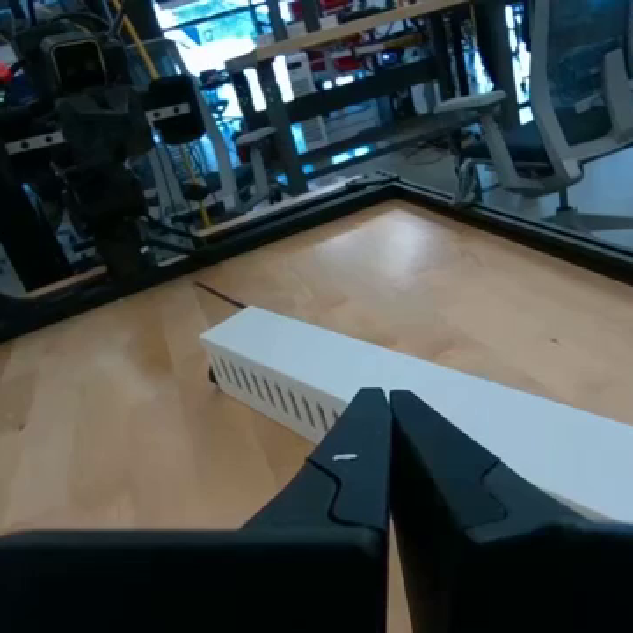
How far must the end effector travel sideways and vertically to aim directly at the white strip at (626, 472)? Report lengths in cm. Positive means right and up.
10.4, -7.5
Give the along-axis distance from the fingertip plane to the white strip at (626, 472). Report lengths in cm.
8.7
